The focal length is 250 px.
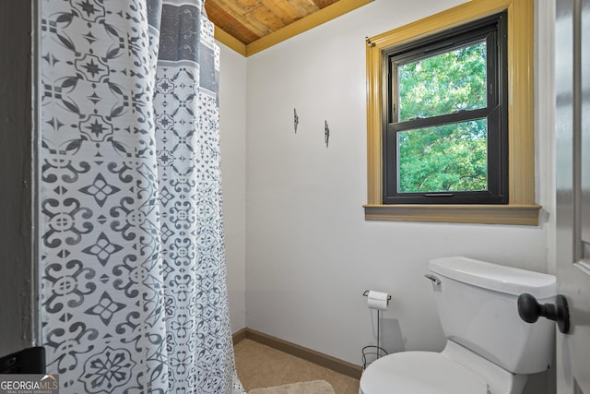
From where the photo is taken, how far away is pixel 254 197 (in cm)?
209

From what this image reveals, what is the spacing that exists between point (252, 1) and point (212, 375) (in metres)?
2.13

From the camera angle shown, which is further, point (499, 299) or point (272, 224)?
point (272, 224)

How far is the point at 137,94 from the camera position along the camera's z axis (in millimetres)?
480

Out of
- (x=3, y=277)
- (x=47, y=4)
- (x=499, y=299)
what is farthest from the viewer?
(x=499, y=299)

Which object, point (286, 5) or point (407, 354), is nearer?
point (407, 354)

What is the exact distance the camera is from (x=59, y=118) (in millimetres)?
418

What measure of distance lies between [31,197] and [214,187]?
855 mm

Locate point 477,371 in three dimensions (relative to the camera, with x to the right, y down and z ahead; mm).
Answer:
(773, 739, 1055)

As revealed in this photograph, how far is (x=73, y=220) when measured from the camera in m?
0.43

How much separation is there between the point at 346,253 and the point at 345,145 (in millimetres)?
719

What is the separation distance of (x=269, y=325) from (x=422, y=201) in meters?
1.47

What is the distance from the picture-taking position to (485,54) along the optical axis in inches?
52.4

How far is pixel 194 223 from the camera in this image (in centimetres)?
73

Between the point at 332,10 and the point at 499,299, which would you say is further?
the point at 332,10

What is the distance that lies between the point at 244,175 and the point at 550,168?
1.87 meters

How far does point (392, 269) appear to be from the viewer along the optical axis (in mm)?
1486

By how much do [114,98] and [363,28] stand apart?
65.1 inches

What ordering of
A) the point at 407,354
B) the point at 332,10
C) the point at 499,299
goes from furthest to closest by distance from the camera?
the point at 332,10, the point at 407,354, the point at 499,299

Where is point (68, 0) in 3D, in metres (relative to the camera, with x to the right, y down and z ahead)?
(-0.39, -0.34, 0.43)

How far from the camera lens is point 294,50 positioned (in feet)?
6.20

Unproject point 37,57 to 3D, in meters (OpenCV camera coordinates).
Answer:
(-0.29, -0.16, 0.28)

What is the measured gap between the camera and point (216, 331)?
1.01 m
